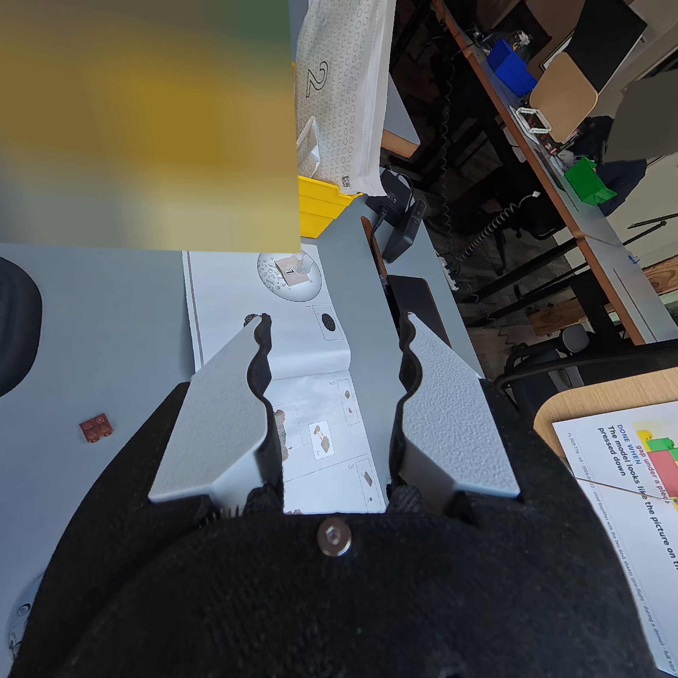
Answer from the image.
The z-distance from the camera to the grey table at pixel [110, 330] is 10 in.
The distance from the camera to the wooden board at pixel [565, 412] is 11 in.
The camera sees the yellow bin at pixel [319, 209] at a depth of 14 in.
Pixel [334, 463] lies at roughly 12 in from the camera.
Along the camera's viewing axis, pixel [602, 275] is 46 in out.
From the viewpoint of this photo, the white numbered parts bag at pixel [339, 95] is 12 in away.
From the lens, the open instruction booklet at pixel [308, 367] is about 13 in away.
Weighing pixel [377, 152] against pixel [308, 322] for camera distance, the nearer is pixel [377, 152].
